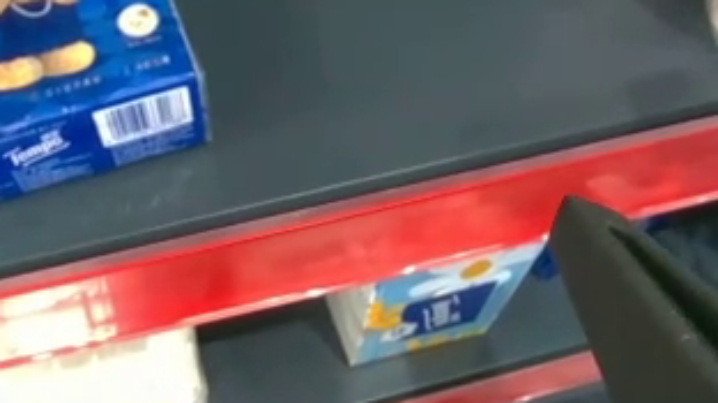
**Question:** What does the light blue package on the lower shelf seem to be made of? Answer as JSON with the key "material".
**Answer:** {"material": "cardboard"}

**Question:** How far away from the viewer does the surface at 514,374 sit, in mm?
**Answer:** 742

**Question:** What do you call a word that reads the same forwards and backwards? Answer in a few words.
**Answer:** A palindrome

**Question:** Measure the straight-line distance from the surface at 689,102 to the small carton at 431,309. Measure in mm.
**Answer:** 318

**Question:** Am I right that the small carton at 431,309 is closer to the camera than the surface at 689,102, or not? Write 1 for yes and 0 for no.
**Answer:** 0

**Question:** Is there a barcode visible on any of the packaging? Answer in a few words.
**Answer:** Yes, there is.

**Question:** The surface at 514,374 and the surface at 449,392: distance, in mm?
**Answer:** 64

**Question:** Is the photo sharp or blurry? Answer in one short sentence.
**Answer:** The photo is somewhat blurry, with soft edges and hard-to-read small print.

